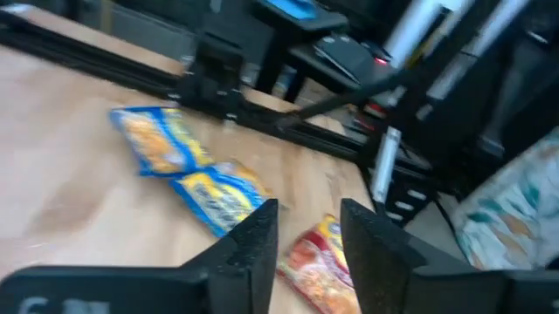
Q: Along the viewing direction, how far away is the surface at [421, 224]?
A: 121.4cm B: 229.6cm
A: B
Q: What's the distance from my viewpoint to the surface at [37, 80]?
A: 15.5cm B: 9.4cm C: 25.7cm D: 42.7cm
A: D
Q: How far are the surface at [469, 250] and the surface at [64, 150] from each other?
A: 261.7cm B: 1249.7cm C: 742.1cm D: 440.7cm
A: A
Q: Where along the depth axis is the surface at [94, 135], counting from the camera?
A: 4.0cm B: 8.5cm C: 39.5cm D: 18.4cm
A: C
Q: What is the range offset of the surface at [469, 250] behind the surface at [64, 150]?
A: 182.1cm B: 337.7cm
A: A
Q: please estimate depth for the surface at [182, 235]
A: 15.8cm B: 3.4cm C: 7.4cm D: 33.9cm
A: D
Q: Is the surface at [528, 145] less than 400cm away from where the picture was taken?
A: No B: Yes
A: B
